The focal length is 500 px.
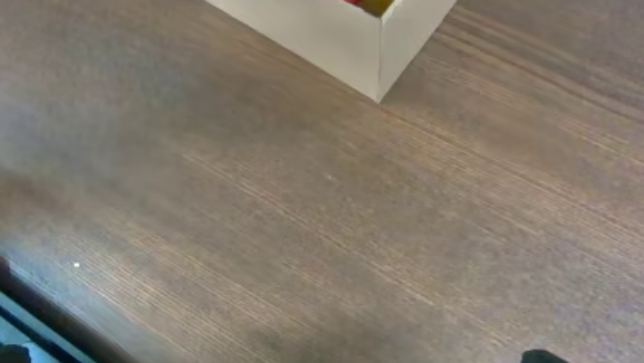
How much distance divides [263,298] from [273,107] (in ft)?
0.47

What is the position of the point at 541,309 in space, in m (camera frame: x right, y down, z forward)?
(0.137, 0.080, 0.327)

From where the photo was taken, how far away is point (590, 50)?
378mm

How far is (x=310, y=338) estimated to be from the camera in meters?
0.33

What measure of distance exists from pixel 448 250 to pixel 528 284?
5.3 centimetres

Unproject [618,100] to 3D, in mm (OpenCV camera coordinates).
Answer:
(204, -56, 365)

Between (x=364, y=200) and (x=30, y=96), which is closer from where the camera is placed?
(x=364, y=200)

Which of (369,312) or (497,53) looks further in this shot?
(497,53)

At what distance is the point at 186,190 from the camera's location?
372 millimetres

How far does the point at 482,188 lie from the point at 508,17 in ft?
0.45

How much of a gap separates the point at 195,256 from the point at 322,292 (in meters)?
0.10

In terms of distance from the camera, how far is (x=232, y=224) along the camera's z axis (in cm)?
36.1

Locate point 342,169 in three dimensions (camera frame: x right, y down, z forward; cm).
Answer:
(1.4, -0.8, 36.6)

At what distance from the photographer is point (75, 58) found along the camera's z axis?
418 millimetres

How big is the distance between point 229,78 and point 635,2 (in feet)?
1.00

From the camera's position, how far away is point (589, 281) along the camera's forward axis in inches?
13.00

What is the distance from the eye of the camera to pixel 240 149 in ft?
1.24

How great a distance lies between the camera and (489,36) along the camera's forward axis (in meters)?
0.39

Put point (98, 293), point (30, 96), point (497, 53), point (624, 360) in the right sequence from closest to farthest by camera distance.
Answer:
point (624, 360) < point (98, 293) < point (497, 53) < point (30, 96)

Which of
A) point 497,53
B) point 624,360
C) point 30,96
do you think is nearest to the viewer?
point 624,360

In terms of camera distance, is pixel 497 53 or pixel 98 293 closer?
pixel 98 293

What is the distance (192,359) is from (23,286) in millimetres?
146

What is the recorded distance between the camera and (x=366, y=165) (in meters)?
0.37
